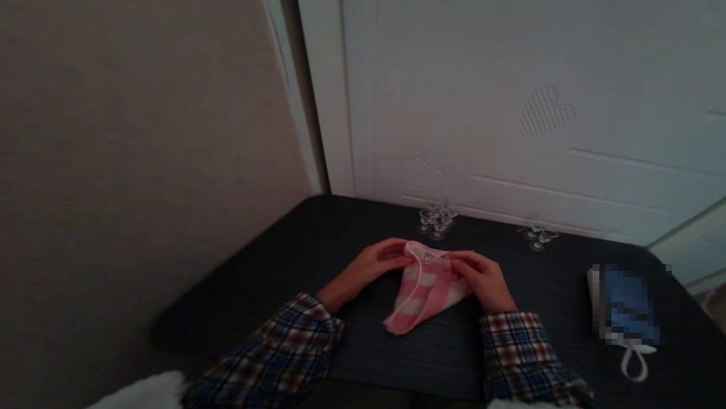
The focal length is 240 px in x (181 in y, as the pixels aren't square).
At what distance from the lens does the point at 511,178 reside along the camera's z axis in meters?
0.390

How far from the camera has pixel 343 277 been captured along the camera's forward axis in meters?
0.326

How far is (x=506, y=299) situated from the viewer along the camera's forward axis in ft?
0.853

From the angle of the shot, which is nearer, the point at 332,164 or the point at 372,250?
the point at 372,250

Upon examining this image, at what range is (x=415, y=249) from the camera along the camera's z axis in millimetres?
350

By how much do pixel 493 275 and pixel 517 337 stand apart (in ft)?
0.301

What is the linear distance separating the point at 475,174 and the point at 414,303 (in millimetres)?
311

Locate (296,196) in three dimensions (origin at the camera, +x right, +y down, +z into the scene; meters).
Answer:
(-0.127, -0.022, 0.553)

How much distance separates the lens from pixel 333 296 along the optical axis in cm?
31.6

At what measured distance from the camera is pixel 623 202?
0.324m

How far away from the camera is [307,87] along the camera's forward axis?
0.419 meters

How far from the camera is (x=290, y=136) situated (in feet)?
1.526

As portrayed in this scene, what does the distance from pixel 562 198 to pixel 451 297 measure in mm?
315

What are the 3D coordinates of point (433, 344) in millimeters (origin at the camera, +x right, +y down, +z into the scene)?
(86, 237, 293)

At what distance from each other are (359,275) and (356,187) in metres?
0.291

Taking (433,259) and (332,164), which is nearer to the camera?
(433,259)

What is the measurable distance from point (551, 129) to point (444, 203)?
262 mm

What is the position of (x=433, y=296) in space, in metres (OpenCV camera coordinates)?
(0.097, 0.174, 0.327)

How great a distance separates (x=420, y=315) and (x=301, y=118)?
1.476 feet

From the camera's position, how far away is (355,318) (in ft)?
1.125
